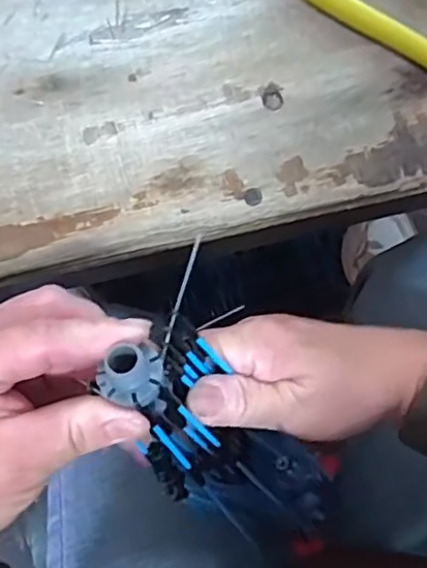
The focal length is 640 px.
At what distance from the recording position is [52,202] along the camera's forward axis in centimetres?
30.3

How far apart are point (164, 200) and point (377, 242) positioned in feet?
1.878

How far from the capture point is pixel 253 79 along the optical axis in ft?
1.030

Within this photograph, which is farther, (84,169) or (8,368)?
(84,169)

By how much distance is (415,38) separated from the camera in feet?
0.984

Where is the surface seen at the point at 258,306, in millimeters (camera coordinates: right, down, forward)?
(71, 35, 1001)

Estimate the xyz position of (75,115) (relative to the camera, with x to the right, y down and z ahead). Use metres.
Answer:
(-0.066, -0.081, 0.313)

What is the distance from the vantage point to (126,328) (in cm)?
23.3

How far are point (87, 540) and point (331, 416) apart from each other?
0.687 feet

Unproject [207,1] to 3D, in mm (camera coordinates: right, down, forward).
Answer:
(-3, -141, 323)

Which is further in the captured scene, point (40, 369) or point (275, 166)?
point (275, 166)

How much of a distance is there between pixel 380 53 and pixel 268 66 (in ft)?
0.182

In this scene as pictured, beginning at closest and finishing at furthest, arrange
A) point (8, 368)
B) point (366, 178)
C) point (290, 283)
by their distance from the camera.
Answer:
point (8, 368)
point (366, 178)
point (290, 283)

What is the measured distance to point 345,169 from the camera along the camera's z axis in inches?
11.83

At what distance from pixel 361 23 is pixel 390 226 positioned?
535 millimetres

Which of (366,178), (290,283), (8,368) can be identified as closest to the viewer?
(8,368)

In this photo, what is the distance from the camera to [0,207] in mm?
304

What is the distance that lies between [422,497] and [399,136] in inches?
9.52

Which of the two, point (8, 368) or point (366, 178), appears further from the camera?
point (366, 178)

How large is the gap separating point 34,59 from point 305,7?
13.6 centimetres

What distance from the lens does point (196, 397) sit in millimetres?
259

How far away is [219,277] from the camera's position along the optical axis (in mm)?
1010

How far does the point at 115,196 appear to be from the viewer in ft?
0.993
